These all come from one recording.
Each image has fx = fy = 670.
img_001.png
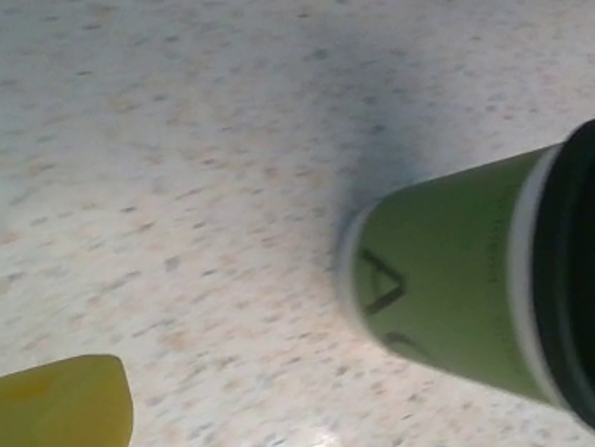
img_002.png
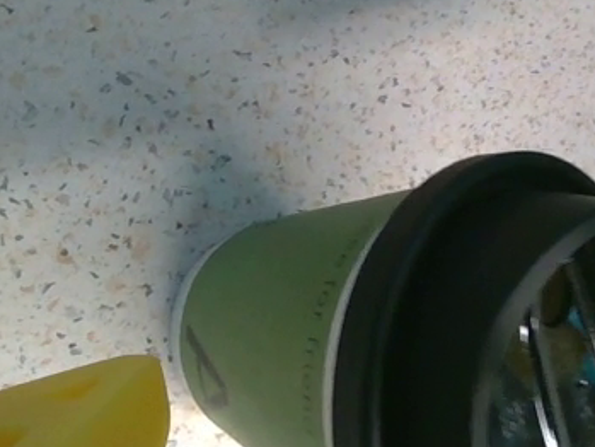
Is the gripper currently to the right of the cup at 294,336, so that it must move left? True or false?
True.
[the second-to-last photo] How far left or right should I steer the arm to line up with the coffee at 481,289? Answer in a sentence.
The left/right displacement of the coffee at 481,289 relative to the tool tip is 0.025 m to the right.
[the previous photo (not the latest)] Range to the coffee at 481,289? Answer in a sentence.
The distance from the camera to the coffee at 481,289 is 0.175 m.
